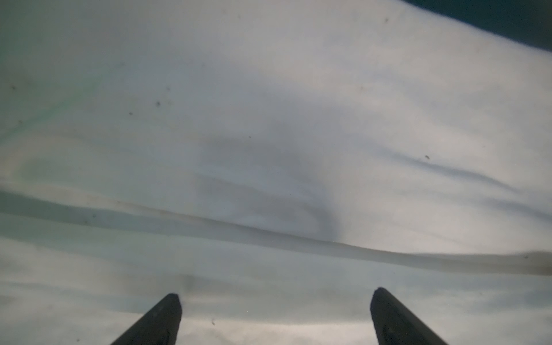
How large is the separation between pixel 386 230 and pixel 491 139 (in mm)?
81

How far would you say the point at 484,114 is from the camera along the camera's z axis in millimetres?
115

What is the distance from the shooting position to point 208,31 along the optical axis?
10.4cm

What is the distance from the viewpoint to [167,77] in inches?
4.14

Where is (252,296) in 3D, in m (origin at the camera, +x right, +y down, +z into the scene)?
(-0.012, 0.070, 0.124)

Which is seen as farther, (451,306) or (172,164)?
(451,306)

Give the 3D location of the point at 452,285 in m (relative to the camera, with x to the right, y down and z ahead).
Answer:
(0.124, 0.067, 0.130)

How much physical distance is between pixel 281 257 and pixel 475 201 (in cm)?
12.7

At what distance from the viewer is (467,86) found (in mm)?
113

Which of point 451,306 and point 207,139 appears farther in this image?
point 451,306

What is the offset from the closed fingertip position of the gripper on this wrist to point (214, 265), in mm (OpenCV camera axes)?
(-35, -1, 26)

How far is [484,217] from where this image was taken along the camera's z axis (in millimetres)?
122

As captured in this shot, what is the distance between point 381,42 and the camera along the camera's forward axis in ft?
0.356

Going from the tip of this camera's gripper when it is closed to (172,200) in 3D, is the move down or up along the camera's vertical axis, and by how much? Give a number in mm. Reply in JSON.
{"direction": "up", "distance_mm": 40}

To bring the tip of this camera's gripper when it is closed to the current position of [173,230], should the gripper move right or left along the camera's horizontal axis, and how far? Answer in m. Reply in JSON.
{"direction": "left", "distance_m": 0.058}

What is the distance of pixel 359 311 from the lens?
131mm

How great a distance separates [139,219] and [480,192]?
0.688 feet

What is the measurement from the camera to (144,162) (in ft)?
0.360

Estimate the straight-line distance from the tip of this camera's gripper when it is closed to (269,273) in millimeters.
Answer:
30

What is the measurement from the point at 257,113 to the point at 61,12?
11.0cm

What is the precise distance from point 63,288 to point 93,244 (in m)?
0.032

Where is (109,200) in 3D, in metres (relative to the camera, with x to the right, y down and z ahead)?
(-0.093, 0.011, 0.111)

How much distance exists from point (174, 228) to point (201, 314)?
55 mm

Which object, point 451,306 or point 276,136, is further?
point 451,306

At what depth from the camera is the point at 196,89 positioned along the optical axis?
4.20 inches
